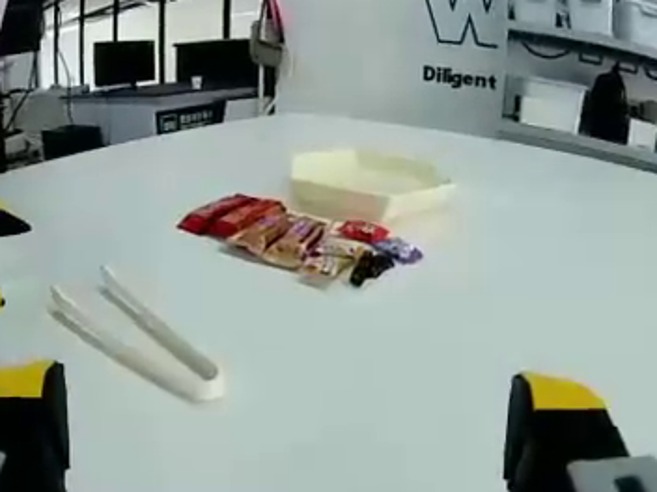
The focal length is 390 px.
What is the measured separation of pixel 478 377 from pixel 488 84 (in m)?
3.28

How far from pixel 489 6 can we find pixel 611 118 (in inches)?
52.36

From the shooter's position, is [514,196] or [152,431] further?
[514,196]

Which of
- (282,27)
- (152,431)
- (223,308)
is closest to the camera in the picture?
(152,431)

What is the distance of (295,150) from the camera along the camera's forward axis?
750 millimetres

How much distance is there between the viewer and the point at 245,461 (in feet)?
0.51

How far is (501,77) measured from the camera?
2156mm

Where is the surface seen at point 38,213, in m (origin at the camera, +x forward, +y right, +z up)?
(0.374, -0.343, 0.028)

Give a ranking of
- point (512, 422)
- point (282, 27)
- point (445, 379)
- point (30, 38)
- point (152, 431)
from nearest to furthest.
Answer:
point (512, 422)
point (152, 431)
point (445, 379)
point (30, 38)
point (282, 27)

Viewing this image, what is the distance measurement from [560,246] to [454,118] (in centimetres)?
304.0

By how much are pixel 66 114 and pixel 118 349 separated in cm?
309.1

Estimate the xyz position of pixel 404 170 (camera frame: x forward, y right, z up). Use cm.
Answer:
(56.7, 11.3, 10.9)

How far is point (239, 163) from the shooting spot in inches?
24.85

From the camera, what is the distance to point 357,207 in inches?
16.27

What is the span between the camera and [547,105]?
87.72 inches

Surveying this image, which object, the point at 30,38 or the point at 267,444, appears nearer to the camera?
the point at 267,444

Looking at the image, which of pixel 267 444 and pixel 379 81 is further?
pixel 379 81

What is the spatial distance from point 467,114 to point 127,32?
4396mm

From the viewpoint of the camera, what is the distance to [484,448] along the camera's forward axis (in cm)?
16.7

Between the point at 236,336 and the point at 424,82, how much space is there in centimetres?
329.7

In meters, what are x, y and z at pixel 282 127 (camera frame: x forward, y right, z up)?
(0.986, -0.117, 0.308)

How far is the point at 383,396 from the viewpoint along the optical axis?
0.662 ft

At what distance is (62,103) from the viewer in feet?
7.86
